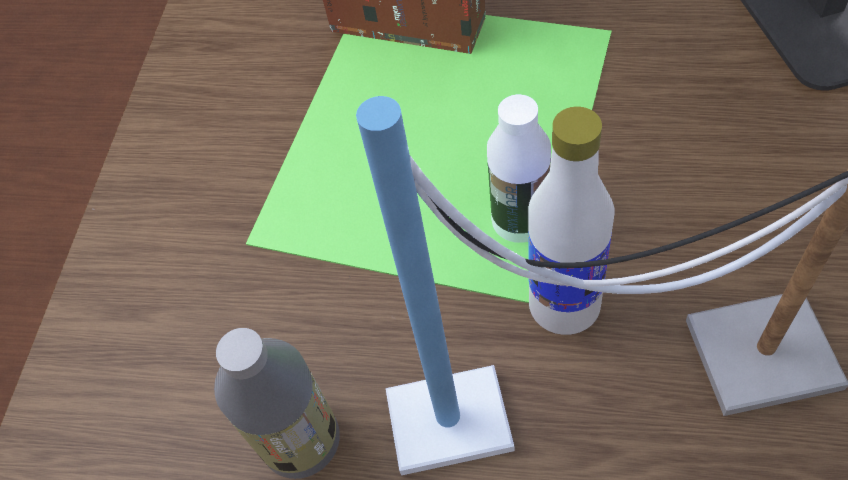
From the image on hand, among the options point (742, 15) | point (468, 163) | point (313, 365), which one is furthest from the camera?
point (742, 15)

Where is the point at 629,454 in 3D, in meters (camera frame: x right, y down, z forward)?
(0.156, 0.163, 0.643)

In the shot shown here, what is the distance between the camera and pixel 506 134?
64.9 centimetres

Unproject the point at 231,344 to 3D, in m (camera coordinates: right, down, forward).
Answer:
(-0.122, 0.066, 0.539)

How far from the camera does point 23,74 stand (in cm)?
195.0

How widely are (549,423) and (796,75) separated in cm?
42.6

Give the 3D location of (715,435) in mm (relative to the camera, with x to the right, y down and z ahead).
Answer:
(221, 148, 643)

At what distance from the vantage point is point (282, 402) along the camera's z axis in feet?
1.838

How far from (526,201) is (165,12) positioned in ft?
1.702

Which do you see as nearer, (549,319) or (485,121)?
(549,319)

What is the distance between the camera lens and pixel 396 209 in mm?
403

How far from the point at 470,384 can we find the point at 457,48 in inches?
14.76

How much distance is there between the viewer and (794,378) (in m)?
0.645

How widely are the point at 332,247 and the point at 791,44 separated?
0.489 meters

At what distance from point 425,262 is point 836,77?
0.549m

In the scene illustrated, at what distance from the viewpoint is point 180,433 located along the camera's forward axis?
691 mm

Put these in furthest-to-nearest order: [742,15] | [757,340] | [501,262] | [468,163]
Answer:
1. [742,15]
2. [468,163]
3. [757,340]
4. [501,262]

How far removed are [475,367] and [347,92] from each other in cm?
33.2

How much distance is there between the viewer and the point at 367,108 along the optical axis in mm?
361

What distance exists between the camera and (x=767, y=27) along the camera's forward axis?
84.5 cm

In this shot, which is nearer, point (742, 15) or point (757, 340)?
point (757, 340)

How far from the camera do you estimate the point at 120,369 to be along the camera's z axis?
2.388ft

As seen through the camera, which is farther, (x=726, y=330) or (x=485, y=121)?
(x=485, y=121)
